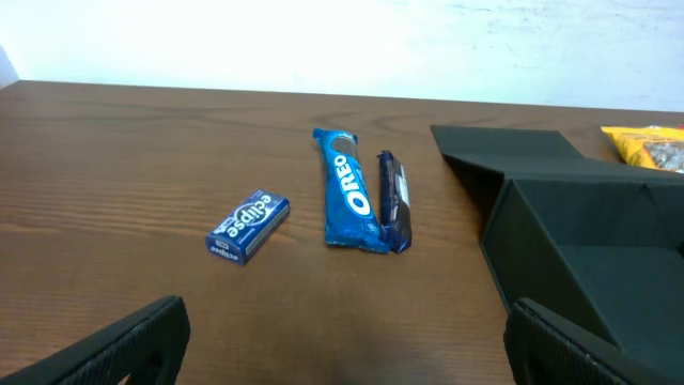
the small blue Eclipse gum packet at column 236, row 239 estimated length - 7.8 cm.
